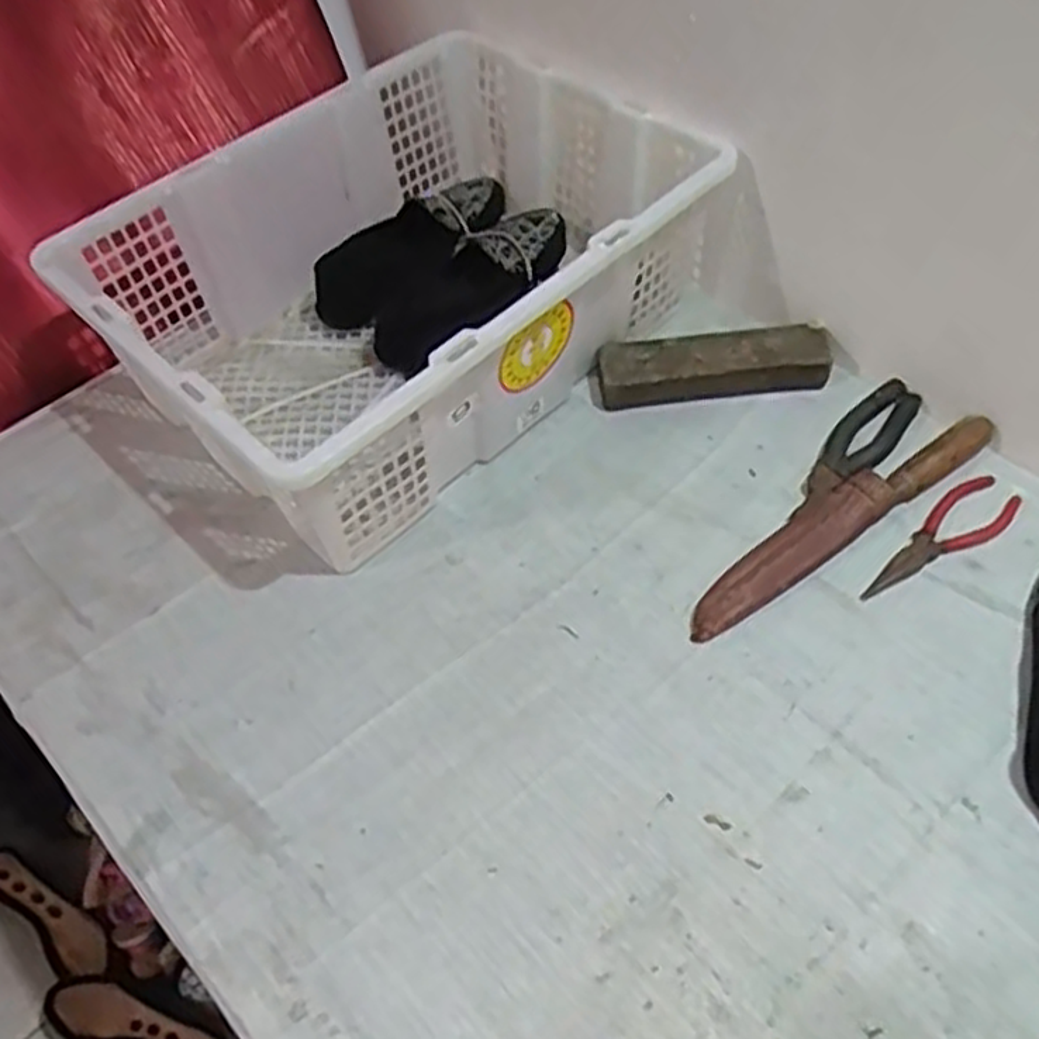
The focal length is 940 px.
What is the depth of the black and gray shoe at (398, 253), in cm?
91.7
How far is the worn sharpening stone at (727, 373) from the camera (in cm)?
81.8
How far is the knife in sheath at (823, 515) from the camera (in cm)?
71.6
